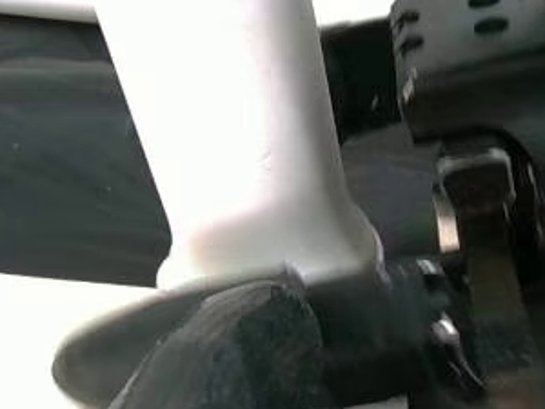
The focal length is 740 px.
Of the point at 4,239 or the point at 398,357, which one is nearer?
the point at 398,357

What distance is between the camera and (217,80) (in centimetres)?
12.7

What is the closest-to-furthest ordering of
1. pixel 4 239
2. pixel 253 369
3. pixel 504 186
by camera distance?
pixel 253 369 < pixel 504 186 < pixel 4 239

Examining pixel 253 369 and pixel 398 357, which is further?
pixel 398 357

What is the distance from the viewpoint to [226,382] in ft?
0.24

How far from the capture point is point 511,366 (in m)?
0.11

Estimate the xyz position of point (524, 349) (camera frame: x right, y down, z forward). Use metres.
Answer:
(0.039, 0.022, 0.107)

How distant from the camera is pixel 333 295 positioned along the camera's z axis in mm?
121

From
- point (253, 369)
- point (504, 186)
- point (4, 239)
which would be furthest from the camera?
point (4, 239)

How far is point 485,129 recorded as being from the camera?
0.377 ft

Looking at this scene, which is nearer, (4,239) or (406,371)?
(406,371)

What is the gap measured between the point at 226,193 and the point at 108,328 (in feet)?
0.11

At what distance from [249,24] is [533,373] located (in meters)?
0.07

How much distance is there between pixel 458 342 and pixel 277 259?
3.8 cm

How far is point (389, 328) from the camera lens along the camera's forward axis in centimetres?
11.7

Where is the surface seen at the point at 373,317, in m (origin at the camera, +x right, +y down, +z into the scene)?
(0.016, 0.018, 0.117)

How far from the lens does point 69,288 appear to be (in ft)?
0.68

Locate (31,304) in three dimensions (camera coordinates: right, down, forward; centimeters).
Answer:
(-6.3, 2.7, 20.2)

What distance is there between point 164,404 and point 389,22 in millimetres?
98

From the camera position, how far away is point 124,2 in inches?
4.96

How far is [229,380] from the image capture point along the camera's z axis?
7.4 cm

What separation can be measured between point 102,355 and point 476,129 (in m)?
0.08
